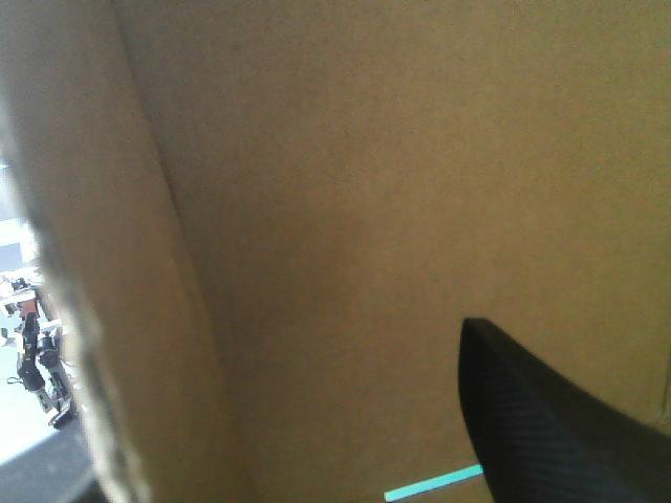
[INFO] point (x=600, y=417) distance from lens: 8 centimetres.
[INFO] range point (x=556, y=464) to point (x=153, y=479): 6 centimetres.
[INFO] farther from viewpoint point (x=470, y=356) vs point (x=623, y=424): Point (x=470, y=356).
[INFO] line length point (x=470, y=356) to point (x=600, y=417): 3 centimetres.
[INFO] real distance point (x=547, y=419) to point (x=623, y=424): 1 centimetre.
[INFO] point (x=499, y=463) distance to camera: 10 centimetres.
